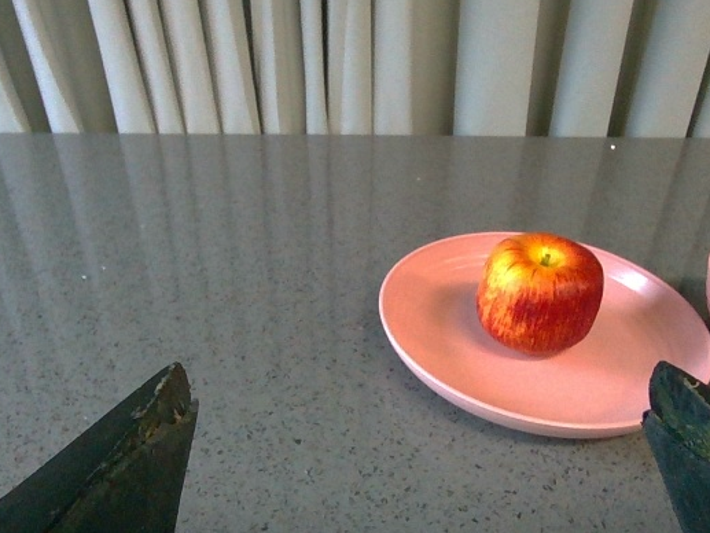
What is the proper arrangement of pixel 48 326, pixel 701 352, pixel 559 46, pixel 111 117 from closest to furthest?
pixel 701 352 → pixel 48 326 → pixel 559 46 → pixel 111 117

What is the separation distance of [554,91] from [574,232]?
322mm

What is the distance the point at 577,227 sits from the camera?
494 millimetres

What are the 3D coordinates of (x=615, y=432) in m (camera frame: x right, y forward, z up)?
(0.123, 0.258, -0.078)

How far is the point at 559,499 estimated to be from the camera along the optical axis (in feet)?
0.81

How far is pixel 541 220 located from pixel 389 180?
17.1 cm

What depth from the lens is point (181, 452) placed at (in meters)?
0.09

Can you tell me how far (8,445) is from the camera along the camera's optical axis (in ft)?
0.91

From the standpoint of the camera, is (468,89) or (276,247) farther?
(468,89)

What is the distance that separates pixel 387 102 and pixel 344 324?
0.43 meters

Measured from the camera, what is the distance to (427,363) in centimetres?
31.7

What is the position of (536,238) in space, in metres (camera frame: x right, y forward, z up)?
(0.109, 0.326, 0.017)

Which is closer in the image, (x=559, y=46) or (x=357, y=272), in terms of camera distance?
(x=357, y=272)

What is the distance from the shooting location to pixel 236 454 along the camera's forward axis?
0.27 m

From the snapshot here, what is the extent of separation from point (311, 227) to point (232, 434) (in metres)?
0.25

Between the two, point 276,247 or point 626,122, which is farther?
point 626,122

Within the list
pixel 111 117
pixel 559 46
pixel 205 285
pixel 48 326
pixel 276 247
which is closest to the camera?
pixel 48 326

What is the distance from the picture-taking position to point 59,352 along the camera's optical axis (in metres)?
0.34

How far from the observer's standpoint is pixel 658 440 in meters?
0.09

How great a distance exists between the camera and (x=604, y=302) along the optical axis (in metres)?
0.37

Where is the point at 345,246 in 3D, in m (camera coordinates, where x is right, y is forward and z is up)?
(-0.008, 0.463, 0.017)

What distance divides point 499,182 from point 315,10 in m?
0.30

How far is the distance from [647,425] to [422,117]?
2.223ft
